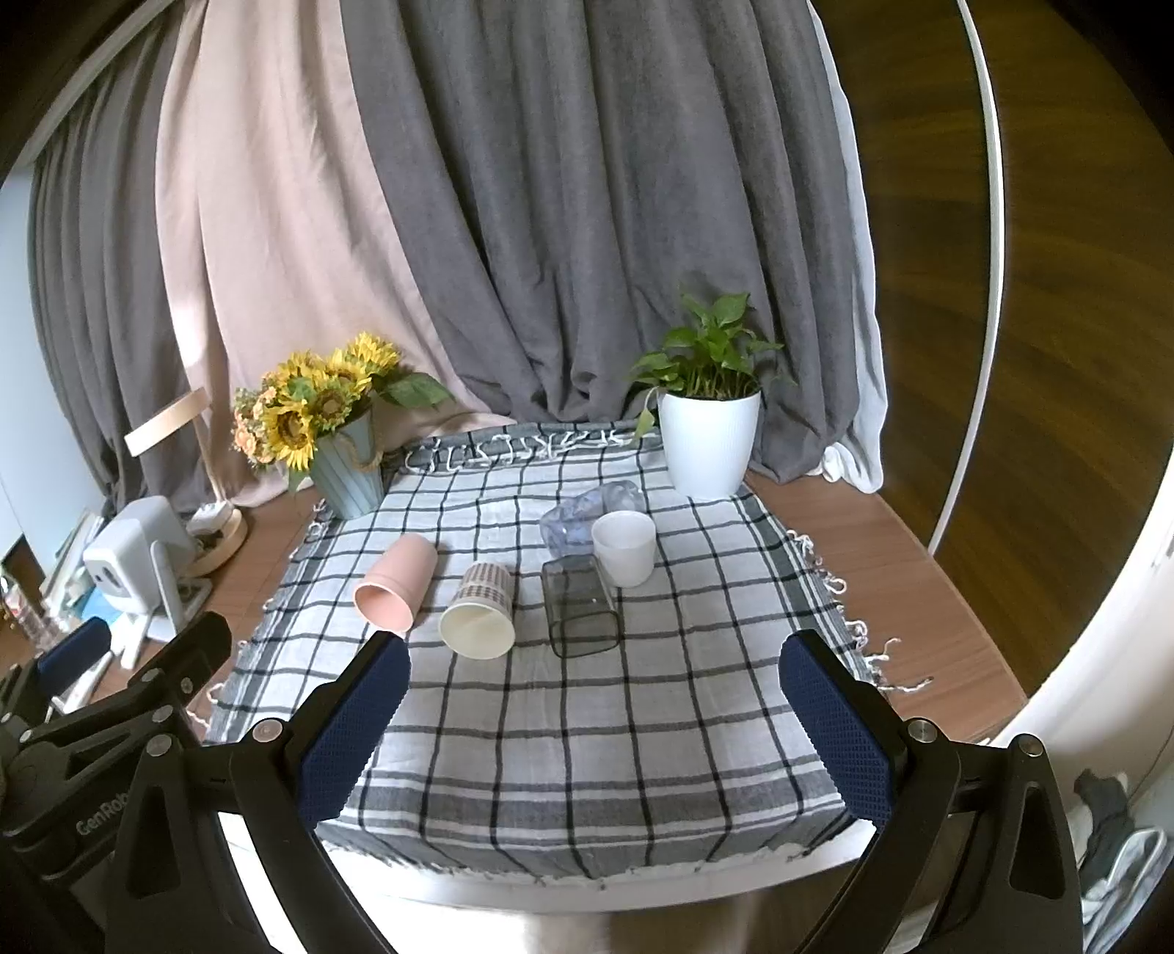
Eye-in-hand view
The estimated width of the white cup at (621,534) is 6.5 centimeters.
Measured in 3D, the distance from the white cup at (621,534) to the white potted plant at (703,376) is 24.3 centimeters.
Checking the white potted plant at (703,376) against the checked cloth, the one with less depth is the checked cloth.
